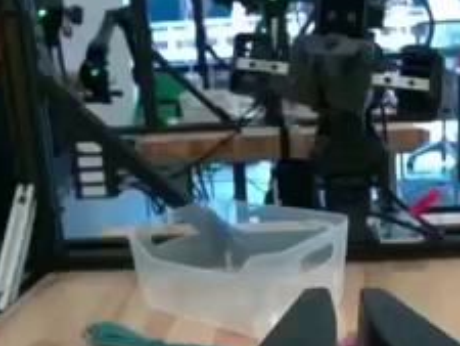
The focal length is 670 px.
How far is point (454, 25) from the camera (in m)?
4.332
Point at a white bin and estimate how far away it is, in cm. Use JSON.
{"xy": [223, 277], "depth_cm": 58.9}
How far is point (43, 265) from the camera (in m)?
0.791
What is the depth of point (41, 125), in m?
0.758
